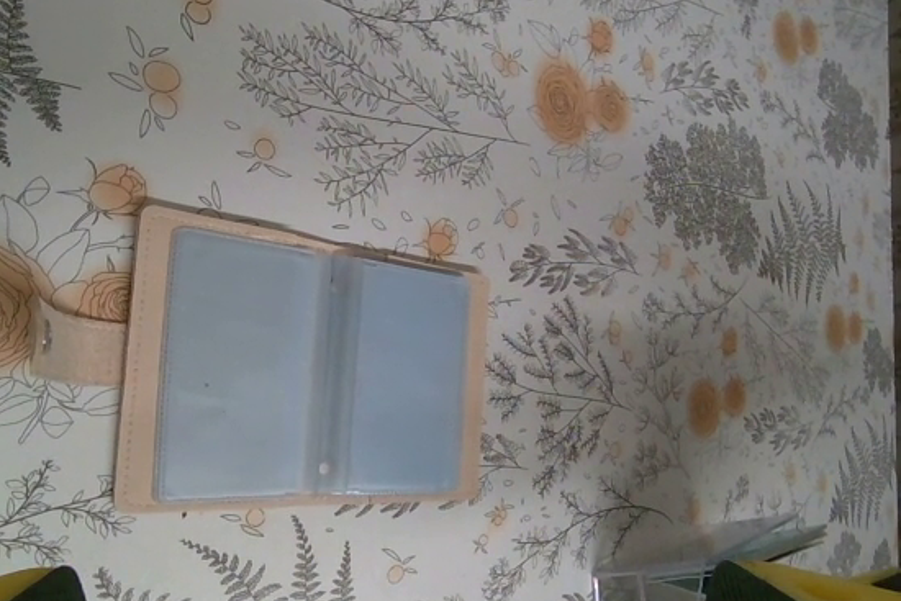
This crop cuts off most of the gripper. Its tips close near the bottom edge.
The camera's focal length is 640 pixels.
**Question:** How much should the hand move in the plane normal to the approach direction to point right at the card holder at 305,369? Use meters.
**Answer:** 0.032m to the left, then 0.037m down.

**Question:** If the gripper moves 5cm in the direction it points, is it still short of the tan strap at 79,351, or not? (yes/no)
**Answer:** Yes.

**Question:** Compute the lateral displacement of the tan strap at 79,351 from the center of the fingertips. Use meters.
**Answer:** 0.100m to the left.

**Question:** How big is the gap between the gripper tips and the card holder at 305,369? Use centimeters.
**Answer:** 15.7cm.

